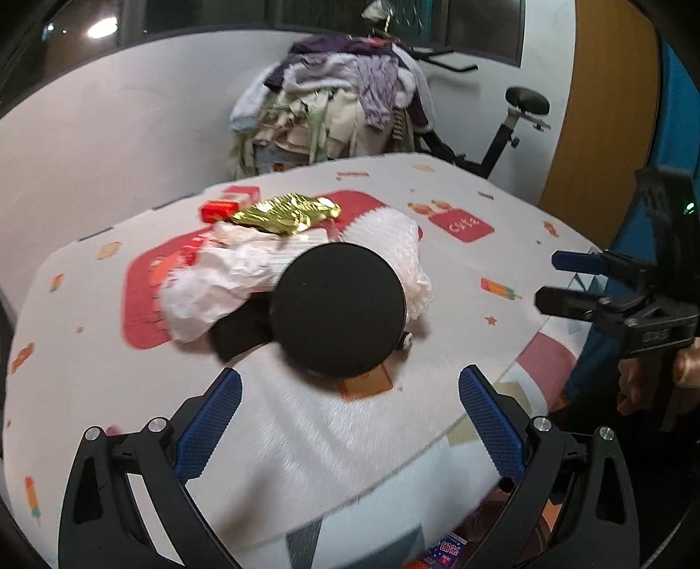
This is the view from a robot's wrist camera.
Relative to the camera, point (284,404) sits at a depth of 0.172 m.
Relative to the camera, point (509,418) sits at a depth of 0.070 m.
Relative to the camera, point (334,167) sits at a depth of 0.522 m.
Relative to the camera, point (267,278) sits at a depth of 0.193 m.
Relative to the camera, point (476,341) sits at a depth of 0.219 m.
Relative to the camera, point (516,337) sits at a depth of 0.222 m.
